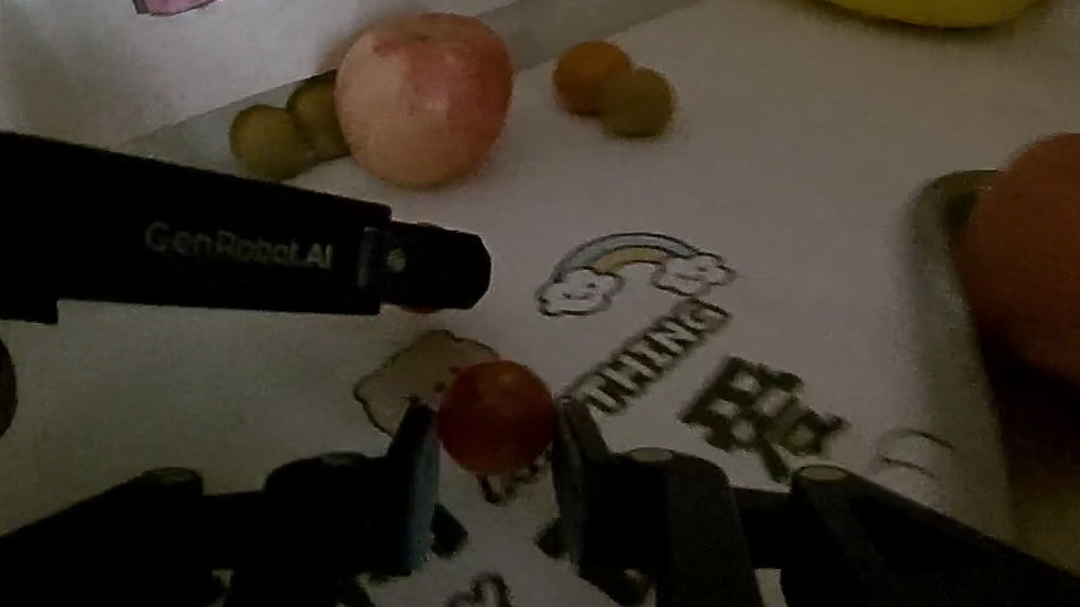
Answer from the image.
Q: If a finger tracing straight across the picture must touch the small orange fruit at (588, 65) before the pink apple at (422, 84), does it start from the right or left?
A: right
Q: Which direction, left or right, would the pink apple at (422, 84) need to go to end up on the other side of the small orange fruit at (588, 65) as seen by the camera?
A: right
